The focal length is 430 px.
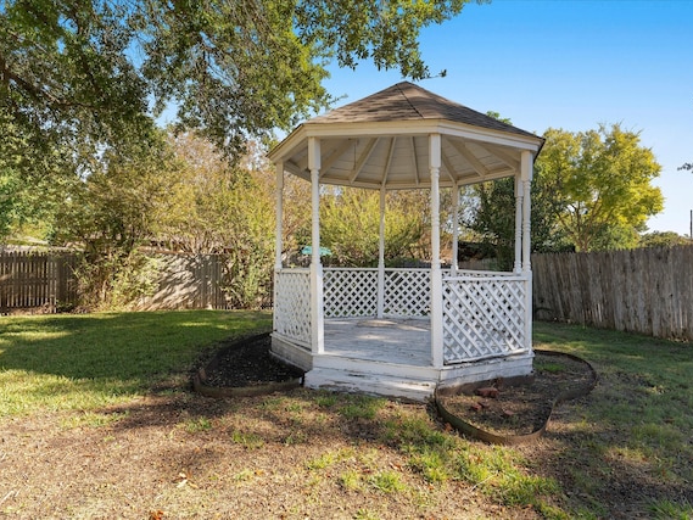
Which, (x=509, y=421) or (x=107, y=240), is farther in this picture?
(x=107, y=240)

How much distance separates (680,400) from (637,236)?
33.9 metres

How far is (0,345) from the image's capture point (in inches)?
284

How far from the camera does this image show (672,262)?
742cm

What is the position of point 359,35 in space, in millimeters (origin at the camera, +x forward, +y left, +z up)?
(6270, -198, 3255)

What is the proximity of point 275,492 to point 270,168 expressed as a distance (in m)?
16.5

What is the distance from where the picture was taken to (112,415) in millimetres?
4003

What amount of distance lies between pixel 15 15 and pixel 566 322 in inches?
430

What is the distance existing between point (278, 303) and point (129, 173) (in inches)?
280

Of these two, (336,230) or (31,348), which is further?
(336,230)

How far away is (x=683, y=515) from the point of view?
2348 mm

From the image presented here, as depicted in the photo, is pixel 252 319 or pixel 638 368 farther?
pixel 252 319

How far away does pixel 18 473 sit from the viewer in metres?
2.99

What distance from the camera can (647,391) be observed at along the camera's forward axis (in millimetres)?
4616

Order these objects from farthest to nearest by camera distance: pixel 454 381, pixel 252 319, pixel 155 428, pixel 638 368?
pixel 252 319, pixel 638 368, pixel 454 381, pixel 155 428

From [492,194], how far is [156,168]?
359 inches

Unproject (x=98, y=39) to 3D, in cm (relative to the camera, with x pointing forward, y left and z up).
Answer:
(638, 361, 321)

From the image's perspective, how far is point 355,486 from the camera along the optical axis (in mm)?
2763

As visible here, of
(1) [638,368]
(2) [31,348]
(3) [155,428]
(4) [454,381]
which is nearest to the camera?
(3) [155,428]

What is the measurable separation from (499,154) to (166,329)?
682 cm

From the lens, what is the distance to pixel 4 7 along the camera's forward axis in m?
5.98

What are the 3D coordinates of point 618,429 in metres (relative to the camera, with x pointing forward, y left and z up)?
(3.63, -2.32, -1.44)

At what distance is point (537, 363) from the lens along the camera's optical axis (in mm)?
5799
